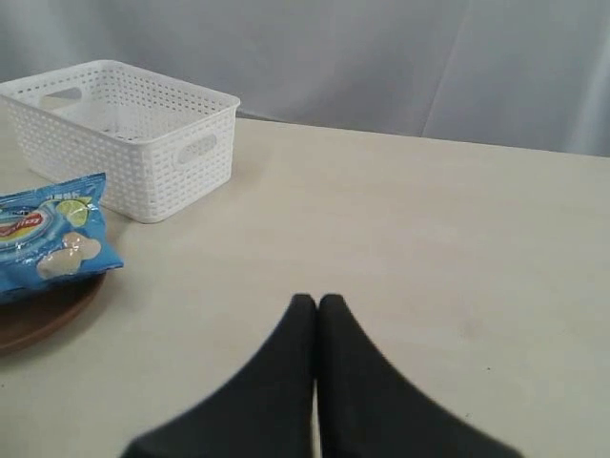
**Question:** Distance between point (139, 423) and point (283, 205) please
(A) 13.1cm
(B) 3.1cm
(C) 6.4cm
(D) 26.6cm
**Answer:** D

**Question:** camera to point (283, 205) longer than camera to point (64, 189)?
(A) No
(B) Yes
**Answer:** B

**Question:** Point (58, 117) closer than point (30, 281)?
(A) No
(B) Yes
**Answer:** A

**Question:** Which is more close to camera, point (282, 57) or point (161, 350)?
(A) point (161, 350)
(B) point (282, 57)
**Answer:** A

